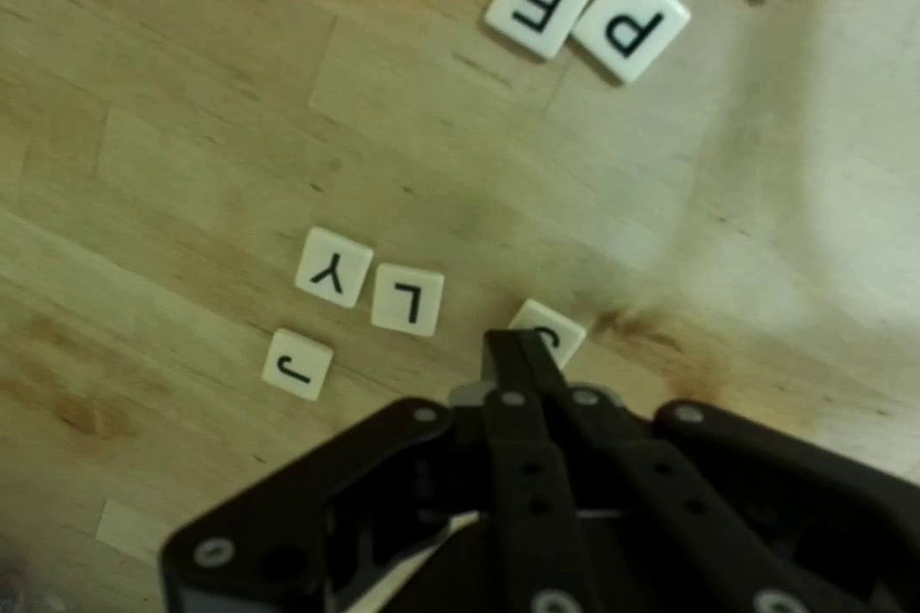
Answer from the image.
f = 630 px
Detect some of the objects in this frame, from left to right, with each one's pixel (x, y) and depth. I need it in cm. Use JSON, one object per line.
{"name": "white letter tile", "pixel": [296, 364], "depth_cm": 19.0}
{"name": "white letter tile", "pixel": [333, 268], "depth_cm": 17.6}
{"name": "white letter tile", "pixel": [407, 300], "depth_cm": 17.6}

